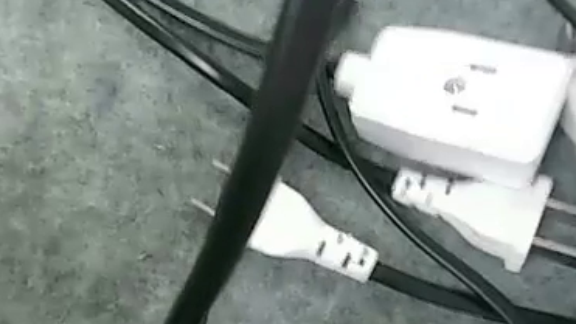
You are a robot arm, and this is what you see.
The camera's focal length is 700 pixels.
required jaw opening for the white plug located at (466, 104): 0.034m
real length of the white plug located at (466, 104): 0.058m
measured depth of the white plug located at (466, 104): 0.179m
